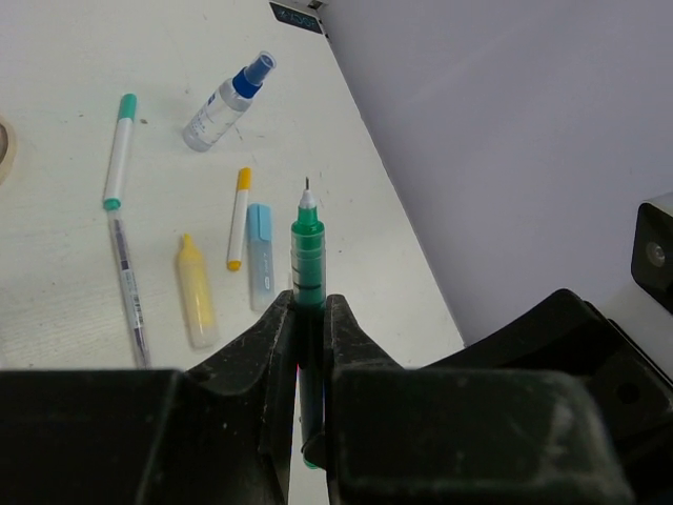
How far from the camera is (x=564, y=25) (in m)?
0.538

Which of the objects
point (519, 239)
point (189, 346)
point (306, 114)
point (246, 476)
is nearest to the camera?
point (246, 476)

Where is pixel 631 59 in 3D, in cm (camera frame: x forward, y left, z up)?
(50.4, -37.4, 24.3)

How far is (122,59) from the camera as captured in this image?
40.3 cm

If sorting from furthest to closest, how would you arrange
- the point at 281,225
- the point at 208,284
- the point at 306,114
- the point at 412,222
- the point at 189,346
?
the point at 412,222 → the point at 306,114 → the point at 281,225 → the point at 208,284 → the point at 189,346

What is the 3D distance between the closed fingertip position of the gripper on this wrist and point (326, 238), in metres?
0.375

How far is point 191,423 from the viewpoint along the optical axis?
0.154ft

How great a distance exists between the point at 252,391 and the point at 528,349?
0.128m

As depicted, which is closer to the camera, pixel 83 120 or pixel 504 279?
pixel 83 120

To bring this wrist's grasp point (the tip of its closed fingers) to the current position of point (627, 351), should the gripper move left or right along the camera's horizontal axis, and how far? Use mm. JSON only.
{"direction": "right", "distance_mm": 112}

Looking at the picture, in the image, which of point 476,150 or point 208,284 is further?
point 476,150

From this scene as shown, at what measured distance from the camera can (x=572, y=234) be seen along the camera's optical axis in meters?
0.585

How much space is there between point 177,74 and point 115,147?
0.437ft

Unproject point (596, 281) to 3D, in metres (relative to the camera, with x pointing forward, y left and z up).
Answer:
(0.580, -0.380, -0.036)

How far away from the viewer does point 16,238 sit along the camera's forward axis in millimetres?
292

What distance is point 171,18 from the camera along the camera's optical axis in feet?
1.532

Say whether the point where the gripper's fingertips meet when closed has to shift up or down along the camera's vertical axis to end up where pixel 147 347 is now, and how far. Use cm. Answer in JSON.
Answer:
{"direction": "down", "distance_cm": 5.6}

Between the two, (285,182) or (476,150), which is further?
(476,150)

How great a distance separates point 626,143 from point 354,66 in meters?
0.444

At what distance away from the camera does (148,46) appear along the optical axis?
43.0 cm

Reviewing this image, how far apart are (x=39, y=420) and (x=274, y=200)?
0.458 m

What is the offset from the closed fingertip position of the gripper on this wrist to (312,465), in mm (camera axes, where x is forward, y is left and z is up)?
(1, 0, -60)

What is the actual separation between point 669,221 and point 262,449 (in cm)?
15.0

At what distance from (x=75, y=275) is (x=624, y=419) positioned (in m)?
0.352

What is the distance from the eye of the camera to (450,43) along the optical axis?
63.0cm

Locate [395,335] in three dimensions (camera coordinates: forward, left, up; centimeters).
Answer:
(55.4, -9.0, -10.5)

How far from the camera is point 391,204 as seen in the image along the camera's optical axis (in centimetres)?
65.7
